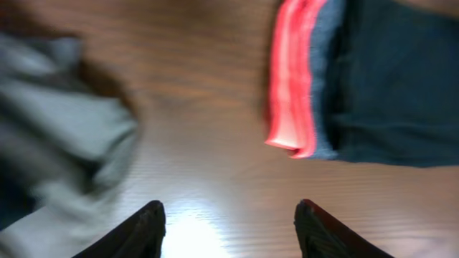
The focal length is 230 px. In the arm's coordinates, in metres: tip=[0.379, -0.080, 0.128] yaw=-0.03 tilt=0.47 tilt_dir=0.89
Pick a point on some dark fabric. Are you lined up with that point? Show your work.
Dark fabric: pixel (391, 103)
Spot straight below the gripper: (188, 151)
Error right in the image ~ 0.234 m
Error up in the image ~ 0.050 m
Image right, in the arm's axes = (cos(yaw), sin(yaw)) = (cos(-0.03), sin(-0.03)) = (1.000, -0.030)
Image up, in the arm's axes = (-sin(yaw), cos(yaw)) = (0.030, 1.000)
Move = error right * image right + error up * image up = 0.234 * (1.000, -0.030) + 0.050 * (0.030, 1.000) = (0.236, 0.043) m
New position = tip + move = (0.379, -0.080) + (0.236, 0.043) = (0.615, -0.037) m
Distance to move = sqrt(0.236**2 + 0.043**2) = 0.240 m
Lined up (within 0.02 m)? 0.240 >= 0.02, so no
